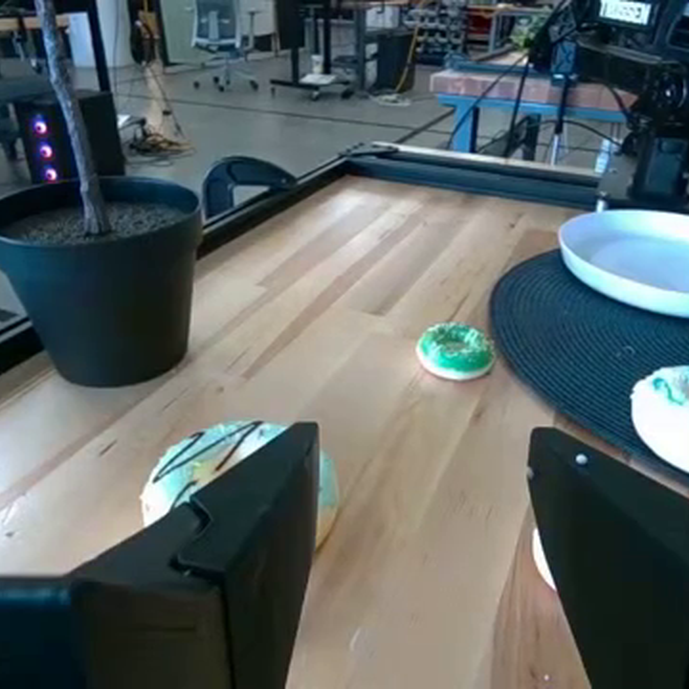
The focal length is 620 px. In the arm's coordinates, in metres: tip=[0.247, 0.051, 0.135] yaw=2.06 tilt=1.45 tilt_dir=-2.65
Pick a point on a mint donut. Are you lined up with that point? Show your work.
Mint donut: at (456, 353)
Going straight down, the gripper lands: below the image
Offset right in the image ≈ 0.040 m
Offset up in the image ≈ 0.258 m
Image right, in the arm's axes = (cos(yaw), sin(yaw)) = (cos(2.06), sin(2.06)) = (-0.470, 0.883)
Image up, in the arm's axes = (-sin(yaw), cos(yaw)) = (-0.883, -0.470)
Move = offset right × image right + offset up × image up = 0.040 × (-0.470, 0.883) + 0.258 × (-0.883, -0.470) = (-0.247, -0.086) m
Goal = tip + move = (0.247, 0.051) + (-0.247, -0.086) = (0.000, -0.035) m
Distance to move = √((-0.247)² + (-0.086)²) = 0.262 m
Lined up (within 0.02 m)? 0.262 ≥ 0.02, so no
